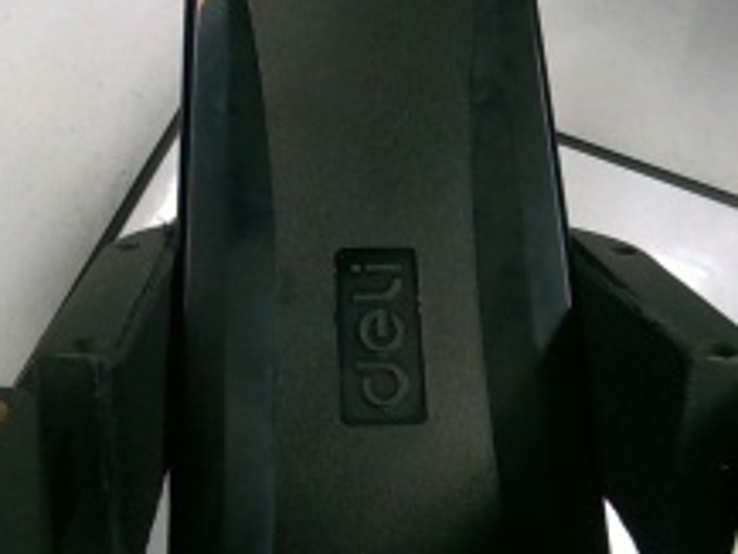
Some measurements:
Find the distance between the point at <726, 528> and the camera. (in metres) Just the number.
0.072
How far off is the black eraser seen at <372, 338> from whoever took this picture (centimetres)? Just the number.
8.0
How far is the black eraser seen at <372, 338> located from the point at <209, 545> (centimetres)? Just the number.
2.7
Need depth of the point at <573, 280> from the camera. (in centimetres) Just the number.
8.6
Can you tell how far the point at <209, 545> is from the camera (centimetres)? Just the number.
7.3
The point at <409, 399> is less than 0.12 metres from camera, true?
Yes.
